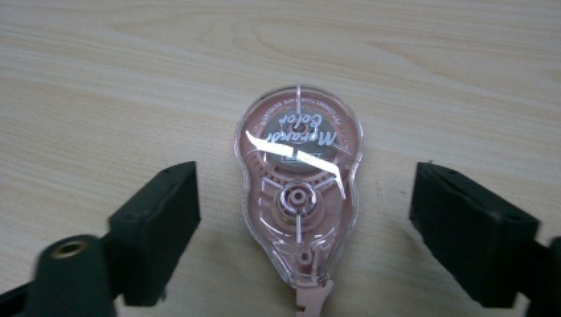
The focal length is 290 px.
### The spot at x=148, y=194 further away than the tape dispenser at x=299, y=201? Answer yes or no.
no

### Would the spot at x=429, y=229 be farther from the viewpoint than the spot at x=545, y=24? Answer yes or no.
no

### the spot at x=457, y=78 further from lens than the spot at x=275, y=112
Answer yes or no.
yes

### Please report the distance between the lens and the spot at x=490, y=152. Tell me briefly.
The camera is 0.12 m from the spot at x=490, y=152.

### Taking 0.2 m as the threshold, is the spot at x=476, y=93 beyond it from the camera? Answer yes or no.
no

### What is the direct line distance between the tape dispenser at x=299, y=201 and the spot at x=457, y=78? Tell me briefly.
Straight line: 0.11 m.

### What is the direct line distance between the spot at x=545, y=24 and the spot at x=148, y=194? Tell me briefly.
Roughly 0.22 m.

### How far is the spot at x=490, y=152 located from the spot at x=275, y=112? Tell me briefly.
Roughly 0.09 m.

